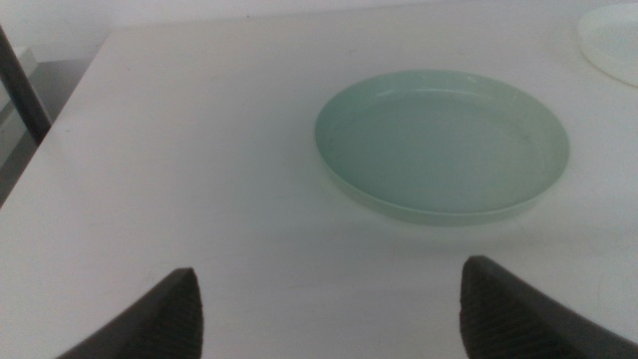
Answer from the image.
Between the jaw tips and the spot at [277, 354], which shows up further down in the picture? the spot at [277, 354]
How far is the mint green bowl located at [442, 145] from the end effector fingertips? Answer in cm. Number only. 26.5
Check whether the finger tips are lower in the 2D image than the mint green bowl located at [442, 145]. yes
